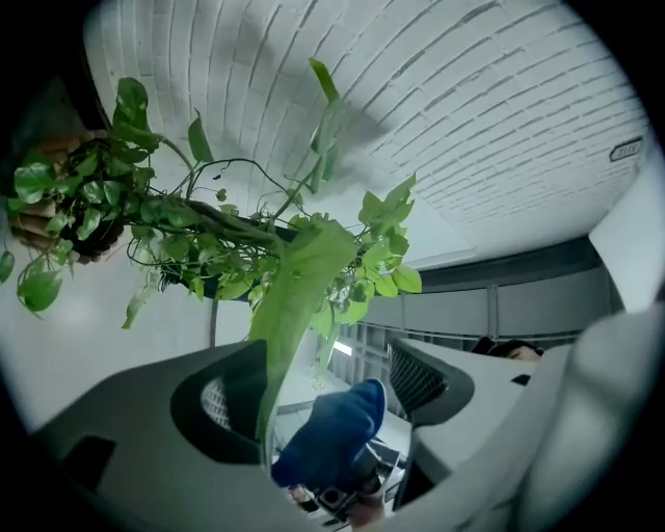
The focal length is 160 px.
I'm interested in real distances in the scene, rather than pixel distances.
How much distance lies between pixel 394,274 and pixel 277,184, point to point? Roughly is fine. Tell me briefly. Answer: About 721 millimetres.
Pixel 370,402 — depth? Roughly is fine. Tell me briefly. Answer: The depth is 130 millimetres.
Roughly how far is pixel 424,286 from pixel 370,402 in the actual scene? Roughly is fine. Tell me briefly. Answer: Just about 2670 millimetres.
From where this photo was taken, how far away is pixel 394,274? Roughly is fine. Tell me briefly. Answer: Approximately 719 millimetres.
please estimate depth for pixel 424,286
Roughly is fine. Tell me briefly. Answer: It's 2343 millimetres away.
